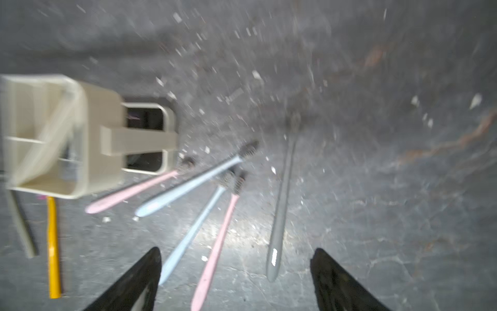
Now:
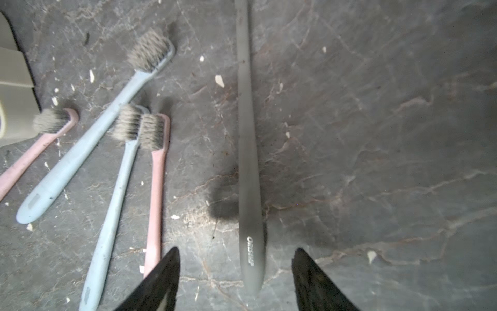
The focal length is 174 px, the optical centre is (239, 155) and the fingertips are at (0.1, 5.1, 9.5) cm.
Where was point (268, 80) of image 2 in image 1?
[296, 176]
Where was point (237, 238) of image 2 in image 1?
[266, 249]
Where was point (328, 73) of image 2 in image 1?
[323, 180]
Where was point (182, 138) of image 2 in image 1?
[248, 191]
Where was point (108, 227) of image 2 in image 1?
[193, 229]
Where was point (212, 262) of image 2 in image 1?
[248, 260]
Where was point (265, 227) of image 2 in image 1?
[282, 246]
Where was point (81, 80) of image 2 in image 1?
[200, 150]
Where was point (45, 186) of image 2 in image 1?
[161, 198]
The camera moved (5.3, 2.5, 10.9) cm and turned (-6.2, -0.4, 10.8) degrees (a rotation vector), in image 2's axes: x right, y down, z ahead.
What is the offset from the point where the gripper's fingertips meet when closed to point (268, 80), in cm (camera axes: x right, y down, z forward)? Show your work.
Match in image 1: (296, 176)
Lens distortion: small, but non-square pixels can throw off triangulation
Estimated depth ≈ 9.2 cm
Right of the camera ≈ 1.5 cm
Down from the camera ≈ -3.7 cm
From the fingertips = (right, down, depth) - fingertips = (1.5, -3.7, 9.2) - (0.1, 5.1, 9.5) = (1.4, -8.8, -0.3) cm
If I closed now, would that point be between the fingertips? no
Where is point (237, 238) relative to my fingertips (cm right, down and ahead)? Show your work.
Match in image 1: (266, 249)
Lens distortion: small, but non-square pixels can throw off triangulation
Estimated depth ≈ 11.5 cm
Right of the camera ≈ -0.1 cm
Down from the camera ≈ 5.1 cm
From the fingertips = (right, down, depth) - fingertips = (-0.1, 5.1, 11.5) - (0.1, 5.1, 9.5) = (-0.2, 0.0, 2.0) cm
If I closed now, would that point be between the fingertips? no
